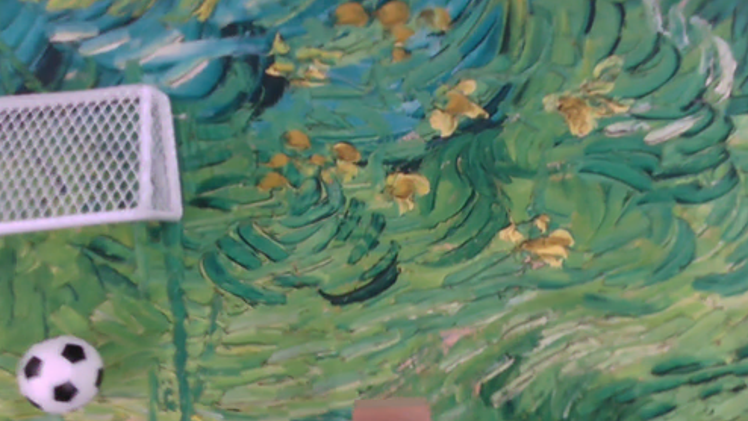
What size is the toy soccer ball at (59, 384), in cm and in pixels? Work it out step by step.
Real size ≈ 3.4 cm
Endpoints: (59, 336), (59, 414)
Size in the image = 414 - 336 = 78 px
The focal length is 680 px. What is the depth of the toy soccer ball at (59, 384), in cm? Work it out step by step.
Distance = focal length * real size / size in the image = 680 * 3.4 / 78 = 29.6 cm
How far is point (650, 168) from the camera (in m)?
0.348
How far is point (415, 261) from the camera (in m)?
0.343
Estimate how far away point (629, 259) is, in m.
0.348
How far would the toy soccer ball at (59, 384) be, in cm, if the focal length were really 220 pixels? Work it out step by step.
Distance = focal length * real size / size in the image = 220 * 3.4 / 78 = 9.6 cm
